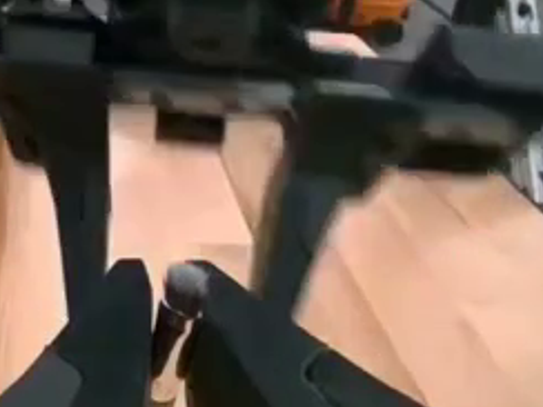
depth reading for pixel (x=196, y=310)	9cm
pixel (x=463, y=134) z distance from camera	20cm
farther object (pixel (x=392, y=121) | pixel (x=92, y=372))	Pixel (x=392, y=121)
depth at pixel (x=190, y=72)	19cm
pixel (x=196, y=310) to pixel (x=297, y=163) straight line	9cm
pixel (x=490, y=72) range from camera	18cm
